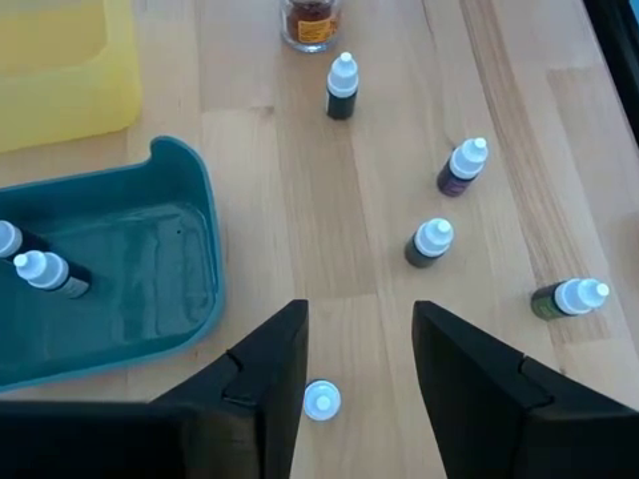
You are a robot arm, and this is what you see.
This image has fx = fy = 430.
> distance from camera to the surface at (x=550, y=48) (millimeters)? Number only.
303
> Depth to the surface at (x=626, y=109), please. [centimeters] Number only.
29.5
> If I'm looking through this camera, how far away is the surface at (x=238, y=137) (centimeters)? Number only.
27.4
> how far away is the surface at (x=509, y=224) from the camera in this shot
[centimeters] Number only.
26.2
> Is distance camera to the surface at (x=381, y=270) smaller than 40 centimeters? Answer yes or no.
Yes
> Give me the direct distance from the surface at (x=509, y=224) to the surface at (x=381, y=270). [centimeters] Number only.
8.5
